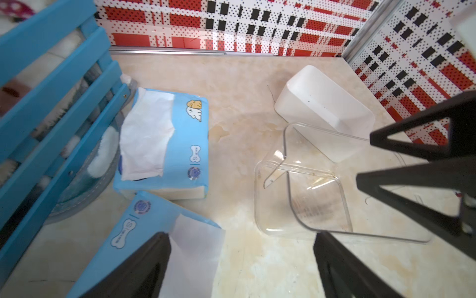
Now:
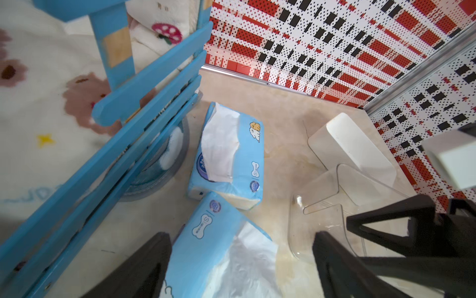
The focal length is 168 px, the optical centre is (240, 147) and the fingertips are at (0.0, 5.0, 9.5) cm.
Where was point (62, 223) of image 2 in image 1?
out of view
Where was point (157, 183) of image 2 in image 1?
[90, 194]
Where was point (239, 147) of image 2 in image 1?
[174, 133]
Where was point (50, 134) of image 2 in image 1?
out of view
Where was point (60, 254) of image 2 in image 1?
out of view
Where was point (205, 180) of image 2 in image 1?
[127, 181]
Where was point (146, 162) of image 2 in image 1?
[71, 175]
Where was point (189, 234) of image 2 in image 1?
[108, 246]
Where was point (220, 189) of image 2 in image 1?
[152, 185]
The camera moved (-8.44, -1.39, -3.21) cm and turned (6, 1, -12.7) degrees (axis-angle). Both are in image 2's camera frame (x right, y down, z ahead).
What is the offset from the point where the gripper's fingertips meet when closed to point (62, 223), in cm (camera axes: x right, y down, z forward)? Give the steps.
Match in image 1: out of view, so can't triangulate
Depth ≈ 13.4 cm
Right of the camera ≈ -14.4 cm
Down from the camera ≈ 5.7 cm
From the fingertips = (right, down, depth) − fingertips = (-14.4, 5.7, 13.4) − (0.0, 5.0, 9.5) = (-14.4, 0.7, 3.9) cm
Between the fingers? no
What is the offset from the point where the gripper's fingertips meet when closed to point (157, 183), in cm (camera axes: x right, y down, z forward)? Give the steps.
Match in image 1: (90, 194)
Lens distortion: small
With the camera's turn undone = (90, 194) rotated by (-6, -1, 12.7) degrees = (72, 178)
Parallax in x = 72 − 157 = -85 px
Pixels from centre = 72 − 240 = -168 px
Depth = (focal length × move right − pixels from centre × move ahead) / parallax = (168 × (-8.44) − (-168) × (-3.21)) / (-85) = (-1417.92 − 539.28) / (-85) = -1957.2 / (-85) = 23.0 cm
Right of the camera ≈ -11.5 cm
Down from the camera ≈ 4.7 cm
From the fingertips = (right, down, depth) − fingertips = (-11.5, 4.7, 23.0) − (0.0, 5.0, 9.5) = (-11.5, -0.3, 13.5) cm
Between the fingers? no
